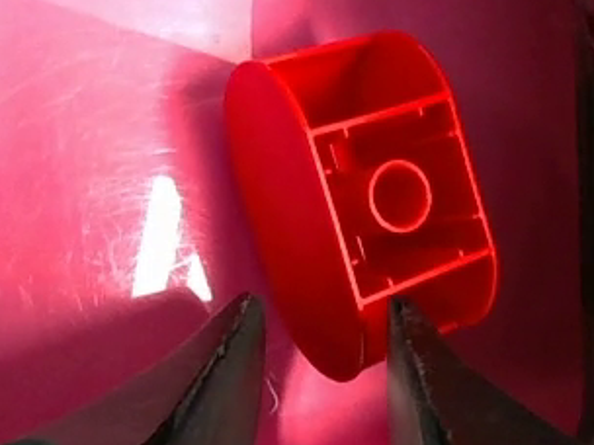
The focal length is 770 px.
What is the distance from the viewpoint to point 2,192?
0.494 ft

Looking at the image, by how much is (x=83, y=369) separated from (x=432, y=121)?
84mm

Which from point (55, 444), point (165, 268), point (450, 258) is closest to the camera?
point (55, 444)

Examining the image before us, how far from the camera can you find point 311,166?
0.131m

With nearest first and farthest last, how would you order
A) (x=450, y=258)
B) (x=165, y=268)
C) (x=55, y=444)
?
(x=55, y=444)
(x=450, y=258)
(x=165, y=268)

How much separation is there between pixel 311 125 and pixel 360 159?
0.044 ft

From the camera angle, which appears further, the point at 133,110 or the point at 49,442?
the point at 133,110

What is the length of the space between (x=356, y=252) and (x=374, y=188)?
12 mm

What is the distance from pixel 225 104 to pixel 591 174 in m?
0.074

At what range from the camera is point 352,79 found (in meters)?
0.152

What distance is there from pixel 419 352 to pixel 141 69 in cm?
8.9

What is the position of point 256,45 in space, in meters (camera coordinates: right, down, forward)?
(-0.009, -0.040, 0.173)

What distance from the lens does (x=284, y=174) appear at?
14.0 centimetres

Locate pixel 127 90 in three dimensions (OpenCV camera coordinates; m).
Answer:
(-0.035, -0.027, 0.162)

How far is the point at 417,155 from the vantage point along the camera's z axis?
143 mm

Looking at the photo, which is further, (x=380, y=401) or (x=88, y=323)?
(x=380, y=401)

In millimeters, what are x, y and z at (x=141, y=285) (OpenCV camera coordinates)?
(-31, 13, 159)

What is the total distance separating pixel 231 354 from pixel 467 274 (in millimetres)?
51

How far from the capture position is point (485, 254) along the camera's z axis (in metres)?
0.140

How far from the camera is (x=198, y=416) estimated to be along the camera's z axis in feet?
0.296

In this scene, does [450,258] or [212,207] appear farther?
[212,207]

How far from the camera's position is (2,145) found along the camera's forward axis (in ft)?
0.497

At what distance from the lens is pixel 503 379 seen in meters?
0.176
